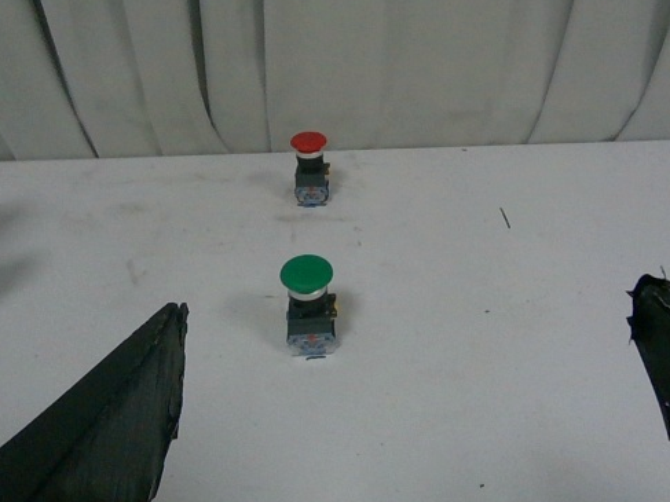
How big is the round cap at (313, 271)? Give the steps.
Actual size ≈ 3.6 cm
Edges: (288, 288), (328, 261)
Size in pixels = √((328 - 288)² + (288 - 261)²) = 48 px
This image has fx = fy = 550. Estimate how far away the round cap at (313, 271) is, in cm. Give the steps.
Depth = focal length × actual size / size in pixels = 550 × 3.6 / 48 = 41.2 cm
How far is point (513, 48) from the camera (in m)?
0.628
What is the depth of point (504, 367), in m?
0.409
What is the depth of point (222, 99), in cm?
66.0
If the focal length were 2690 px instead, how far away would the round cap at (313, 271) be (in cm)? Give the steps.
Depth = focal length × actual size / size in pixels = 2690 × 3.6 / 48 = 201.8 cm
